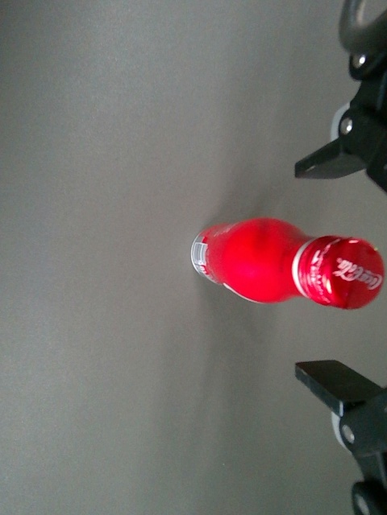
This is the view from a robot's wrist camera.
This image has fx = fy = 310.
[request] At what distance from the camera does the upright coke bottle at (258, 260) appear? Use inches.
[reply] 5.9
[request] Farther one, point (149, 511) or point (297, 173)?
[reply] point (149, 511)
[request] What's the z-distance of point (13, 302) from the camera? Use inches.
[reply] 10.1
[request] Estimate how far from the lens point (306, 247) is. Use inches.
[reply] 4.8
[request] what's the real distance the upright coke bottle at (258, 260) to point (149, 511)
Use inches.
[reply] 10.8
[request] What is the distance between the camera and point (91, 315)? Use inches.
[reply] 10.6
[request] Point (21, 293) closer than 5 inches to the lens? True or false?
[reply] False
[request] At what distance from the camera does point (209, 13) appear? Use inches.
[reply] 11.3
